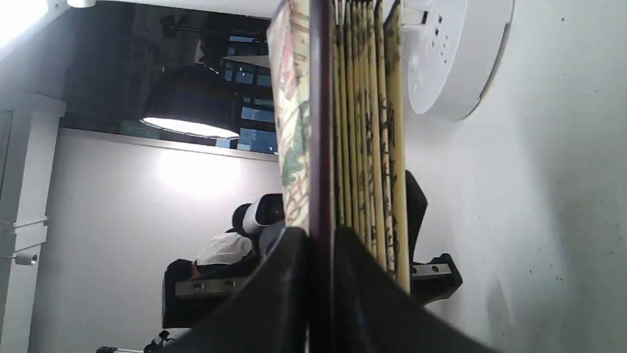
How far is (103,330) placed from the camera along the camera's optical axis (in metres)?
3.477

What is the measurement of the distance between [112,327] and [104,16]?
307.7 cm

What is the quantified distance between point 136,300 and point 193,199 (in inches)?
35.94

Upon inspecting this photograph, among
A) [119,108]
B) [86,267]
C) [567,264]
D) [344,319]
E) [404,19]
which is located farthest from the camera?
[119,108]

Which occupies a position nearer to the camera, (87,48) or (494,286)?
(494,286)

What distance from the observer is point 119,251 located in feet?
11.974

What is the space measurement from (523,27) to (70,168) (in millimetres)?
4220

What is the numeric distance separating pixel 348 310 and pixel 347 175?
59 millimetres

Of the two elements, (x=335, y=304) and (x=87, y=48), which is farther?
(x=87, y=48)

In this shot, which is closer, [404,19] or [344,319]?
[344,319]

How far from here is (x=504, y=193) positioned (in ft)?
0.904

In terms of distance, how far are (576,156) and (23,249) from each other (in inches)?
170.03

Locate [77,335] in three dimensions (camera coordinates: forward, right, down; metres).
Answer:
(3.458, -1.864, 1.414)

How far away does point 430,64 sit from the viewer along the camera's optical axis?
1.187 ft

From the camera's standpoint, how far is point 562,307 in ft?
0.682

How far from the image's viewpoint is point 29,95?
13.046 feet

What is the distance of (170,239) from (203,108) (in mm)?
1144

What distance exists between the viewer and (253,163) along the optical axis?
4.231 m

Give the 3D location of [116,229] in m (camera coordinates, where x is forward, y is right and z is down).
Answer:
(3.701, -1.669, 0.633)

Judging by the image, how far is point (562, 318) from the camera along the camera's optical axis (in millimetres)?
207

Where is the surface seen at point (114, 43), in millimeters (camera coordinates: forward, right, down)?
(4608, -2101, -1131)

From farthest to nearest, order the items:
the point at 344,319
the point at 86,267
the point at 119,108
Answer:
the point at 119,108 > the point at 86,267 > the point at 344,319

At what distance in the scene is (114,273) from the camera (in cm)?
359.8
